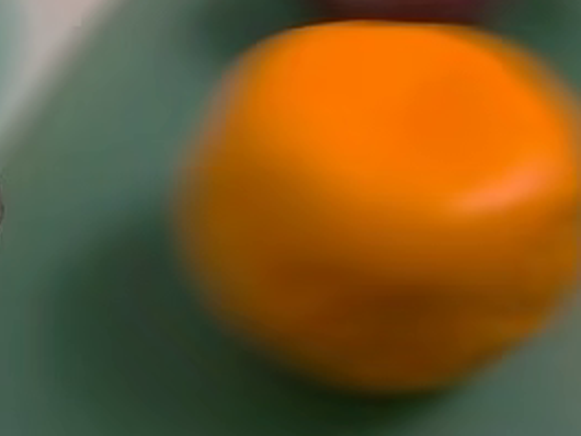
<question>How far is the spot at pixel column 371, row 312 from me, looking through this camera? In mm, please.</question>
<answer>141</answer>
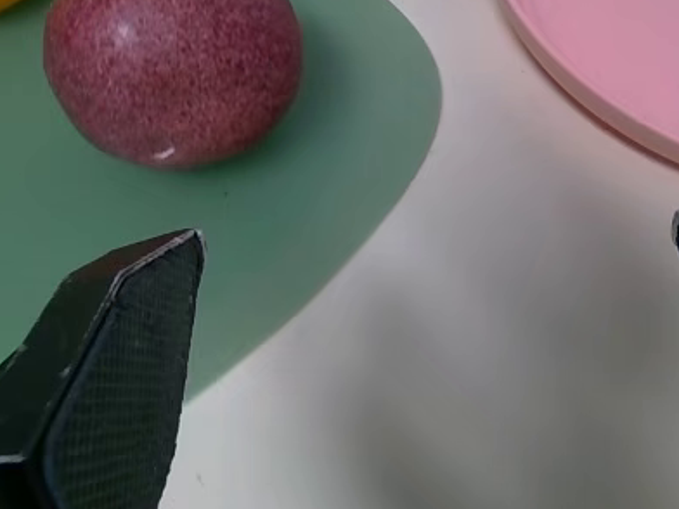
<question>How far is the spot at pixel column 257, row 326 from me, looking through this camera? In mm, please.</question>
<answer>178</answer>
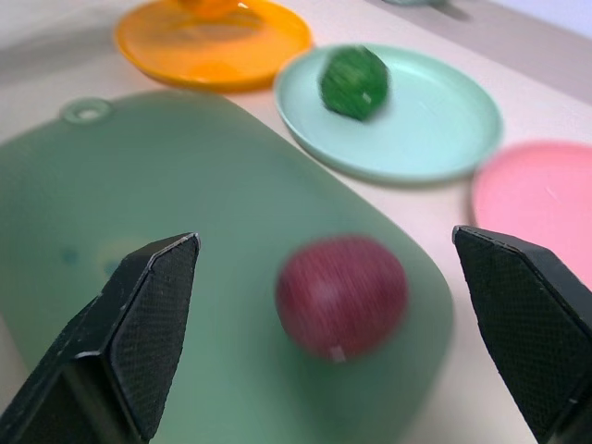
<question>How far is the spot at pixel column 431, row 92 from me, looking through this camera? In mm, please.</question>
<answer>357</answer>
